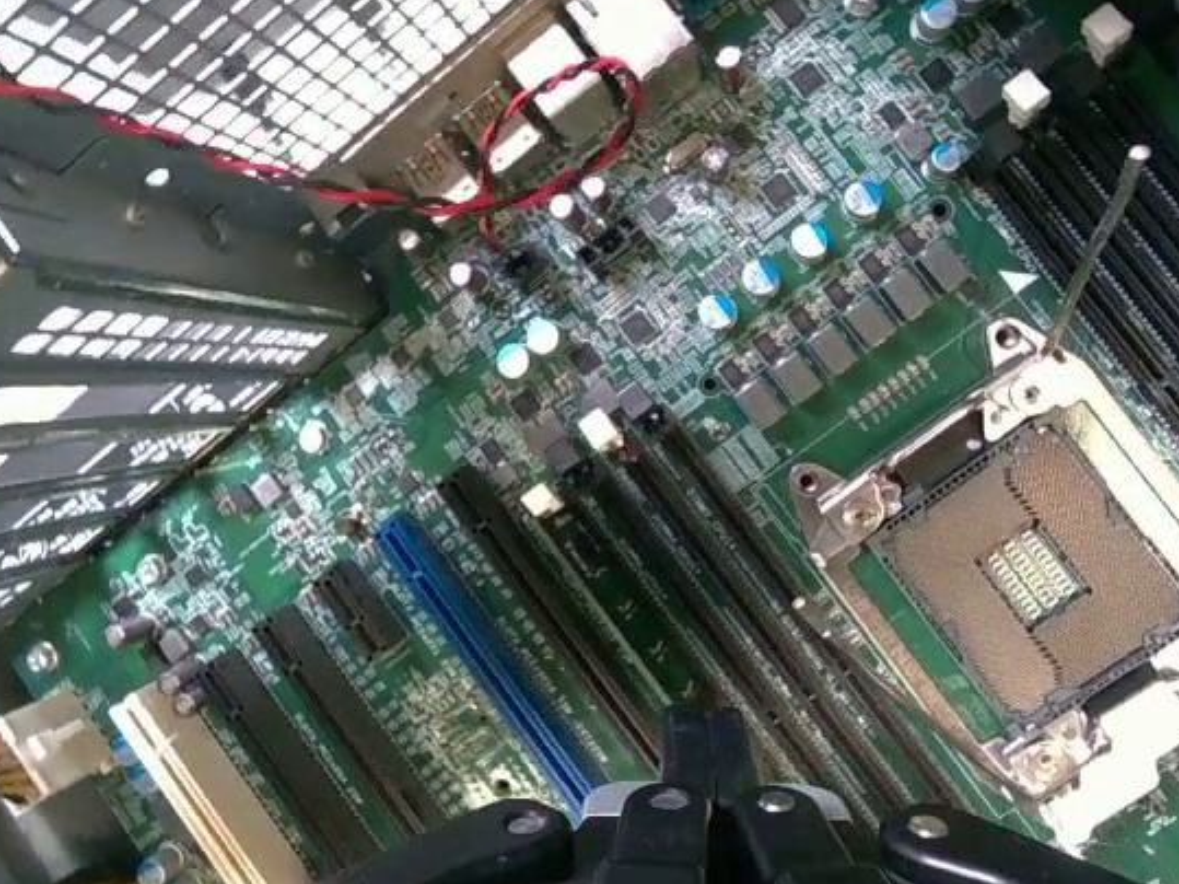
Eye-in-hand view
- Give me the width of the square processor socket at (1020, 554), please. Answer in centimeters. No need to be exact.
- 5 cm
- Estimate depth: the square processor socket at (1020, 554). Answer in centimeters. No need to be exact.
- 20 cm
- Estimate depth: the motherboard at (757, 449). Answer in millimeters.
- 207 mm
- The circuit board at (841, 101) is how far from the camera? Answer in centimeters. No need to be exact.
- 20 cm
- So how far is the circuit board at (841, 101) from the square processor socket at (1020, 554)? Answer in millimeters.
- 114 mm
